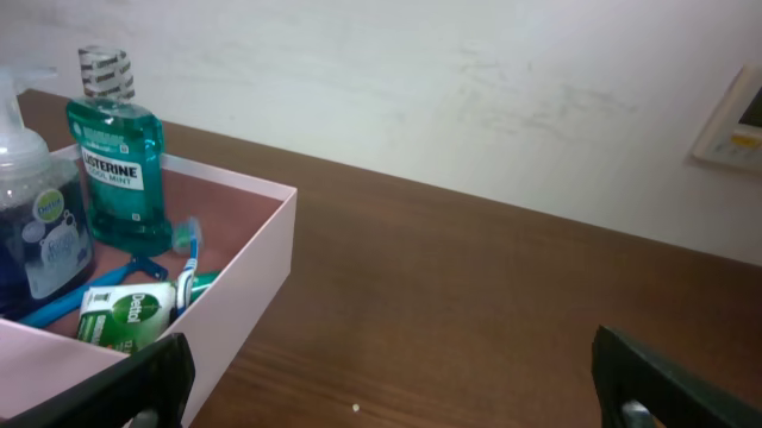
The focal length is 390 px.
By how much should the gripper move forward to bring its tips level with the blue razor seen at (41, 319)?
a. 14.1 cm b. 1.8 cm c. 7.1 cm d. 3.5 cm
a.
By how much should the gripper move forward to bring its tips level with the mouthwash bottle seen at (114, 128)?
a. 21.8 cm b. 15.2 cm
a.
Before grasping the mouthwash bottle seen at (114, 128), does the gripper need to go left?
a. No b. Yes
b.
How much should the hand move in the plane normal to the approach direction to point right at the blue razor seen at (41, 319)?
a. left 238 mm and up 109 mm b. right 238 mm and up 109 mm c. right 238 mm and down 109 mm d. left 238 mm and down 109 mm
d.
